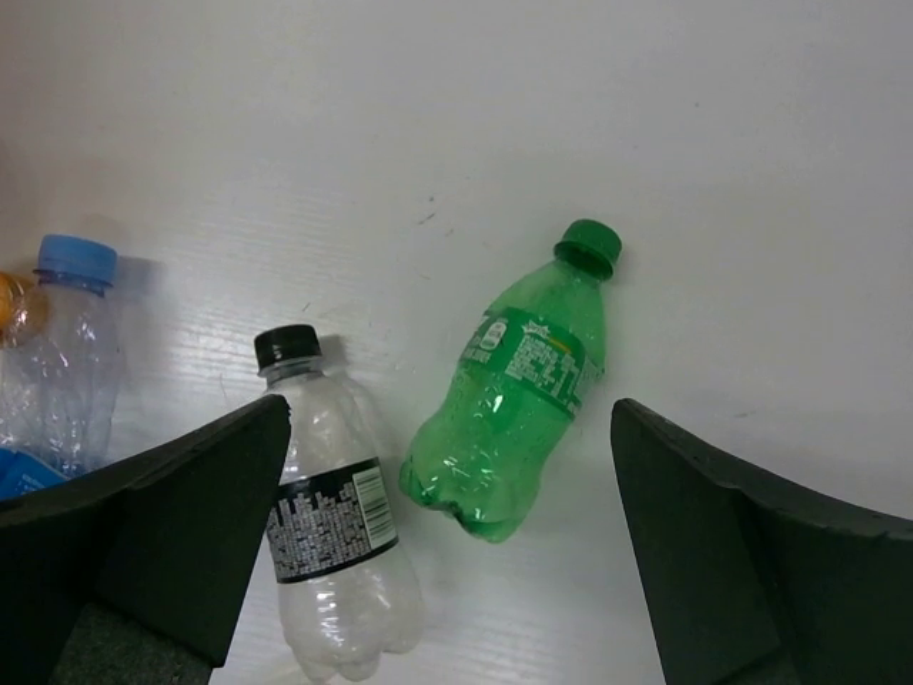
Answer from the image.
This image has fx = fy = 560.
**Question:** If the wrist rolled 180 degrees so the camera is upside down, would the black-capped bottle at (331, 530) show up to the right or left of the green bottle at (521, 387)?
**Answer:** Right.

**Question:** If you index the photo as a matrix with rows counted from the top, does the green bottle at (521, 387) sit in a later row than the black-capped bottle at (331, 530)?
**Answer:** No.

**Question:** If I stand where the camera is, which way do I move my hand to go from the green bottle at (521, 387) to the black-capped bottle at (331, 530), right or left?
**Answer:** Left.

